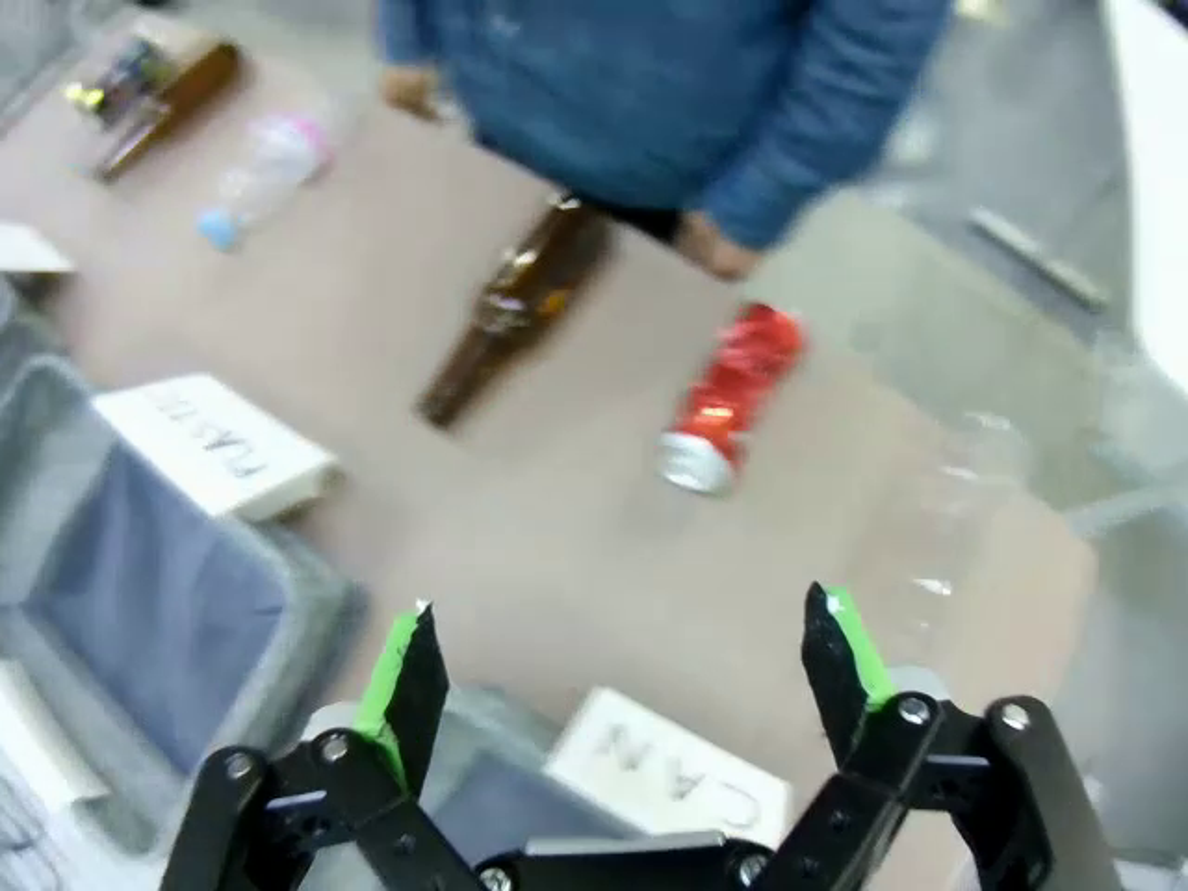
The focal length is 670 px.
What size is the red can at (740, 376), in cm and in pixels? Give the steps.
True size ≈ 13.7 cm
Opposite edges: (682, 487), (776, 310)
Size in pixels = √((776 - 682)² + (487 - 310)²) = 200 px
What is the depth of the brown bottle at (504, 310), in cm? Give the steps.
True size ≈ 5.0 cm
Opposite edges: (481, 295), (539, 335)
Size in pixels = √((539 - 481)² + (335 - 295)²) = 70 px
Depth = focal length × true size / size in pixels = 670 × 5.0 / 70 = 47.9 cm
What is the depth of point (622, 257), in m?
0.498
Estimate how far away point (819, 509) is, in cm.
44.4
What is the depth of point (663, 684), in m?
0.399
